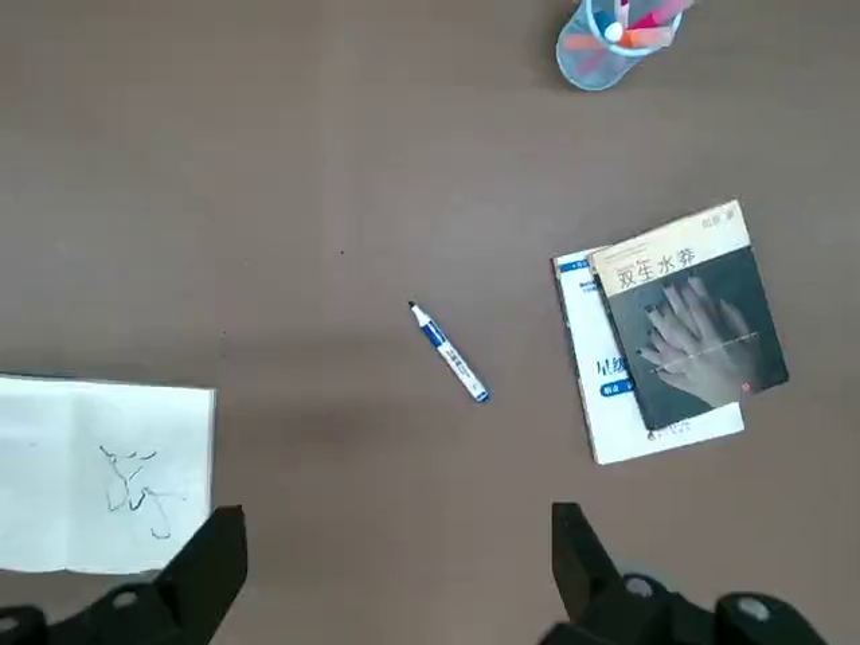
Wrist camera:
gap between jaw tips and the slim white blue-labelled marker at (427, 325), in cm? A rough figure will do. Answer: About 41 centimetres
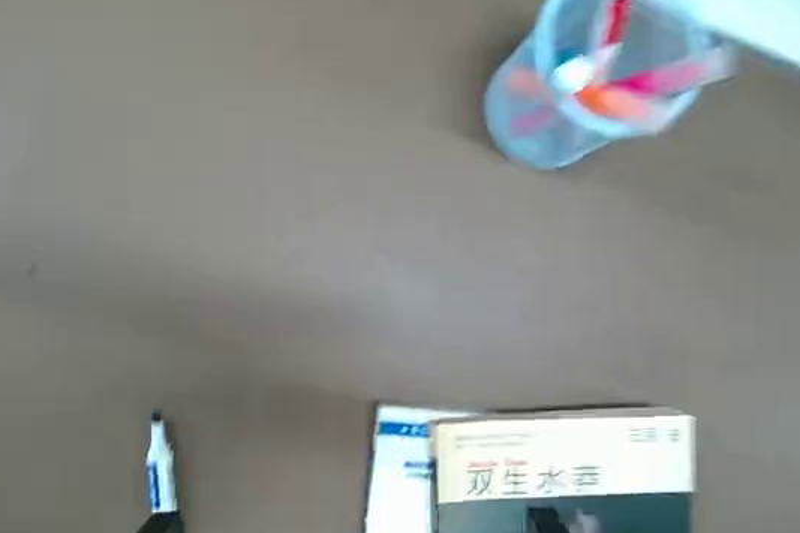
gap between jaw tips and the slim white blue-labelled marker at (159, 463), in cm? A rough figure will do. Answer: About 24 centimetres
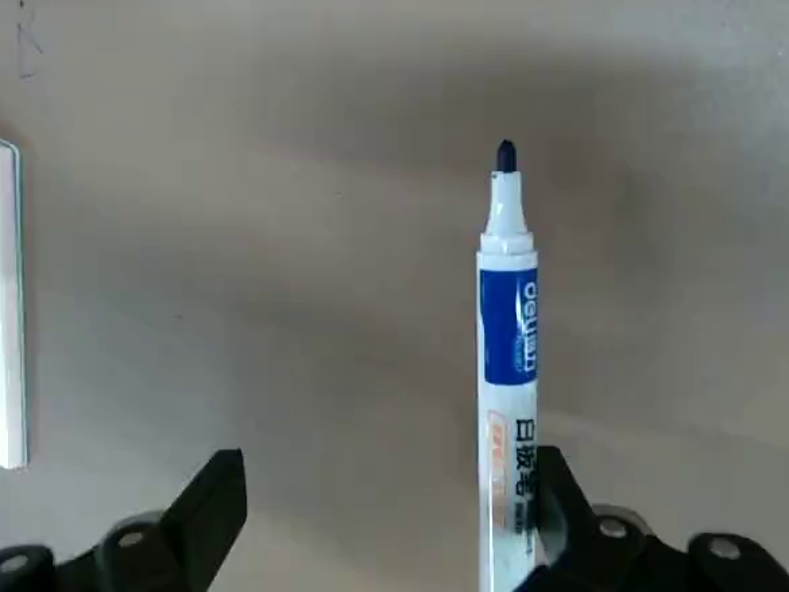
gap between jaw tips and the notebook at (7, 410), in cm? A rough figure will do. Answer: About 27 centimetres
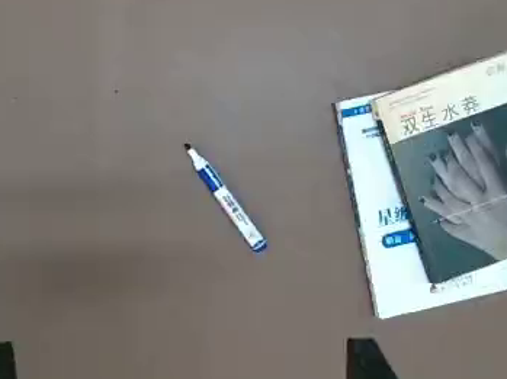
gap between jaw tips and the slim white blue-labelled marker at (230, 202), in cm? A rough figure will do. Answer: About 43 centimetres
